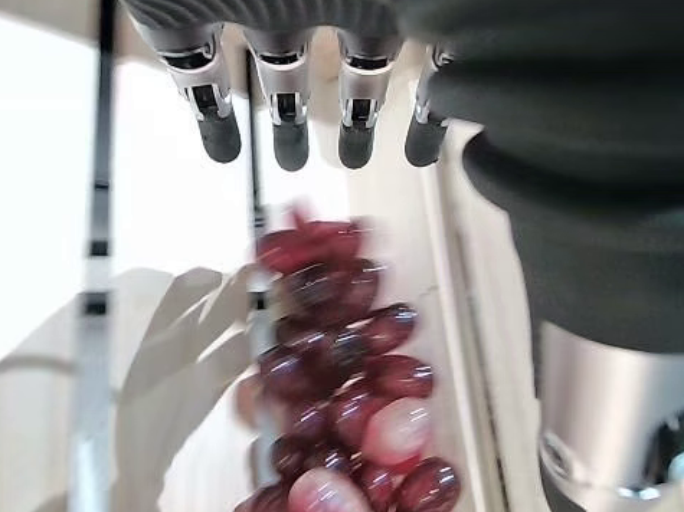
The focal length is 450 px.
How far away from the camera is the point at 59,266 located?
0.523 ft

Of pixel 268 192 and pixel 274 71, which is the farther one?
pixel 268 192

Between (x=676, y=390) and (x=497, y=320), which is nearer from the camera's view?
(x=676, y=390)

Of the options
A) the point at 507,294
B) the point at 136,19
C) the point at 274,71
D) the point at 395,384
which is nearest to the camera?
the point at 136,19

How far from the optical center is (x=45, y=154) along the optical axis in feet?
0.54

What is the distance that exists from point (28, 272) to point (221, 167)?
3.70 inches

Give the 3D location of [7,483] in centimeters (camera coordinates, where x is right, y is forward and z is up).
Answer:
(-10.5, 13.7, -7.2)

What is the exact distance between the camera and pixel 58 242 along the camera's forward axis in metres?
0.16

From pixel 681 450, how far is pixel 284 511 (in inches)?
4.65

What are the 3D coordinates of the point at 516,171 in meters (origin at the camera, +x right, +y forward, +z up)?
(0.023, 0.062, 0.011)

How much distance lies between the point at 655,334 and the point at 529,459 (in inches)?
5.95

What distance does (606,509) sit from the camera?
7.9cm

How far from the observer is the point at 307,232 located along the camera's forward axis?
190 millimetres

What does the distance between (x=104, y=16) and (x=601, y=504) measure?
240 mm

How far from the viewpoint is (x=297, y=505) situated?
0.14 meters

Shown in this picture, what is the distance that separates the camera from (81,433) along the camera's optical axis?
152mm

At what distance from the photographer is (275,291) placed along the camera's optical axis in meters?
0.20
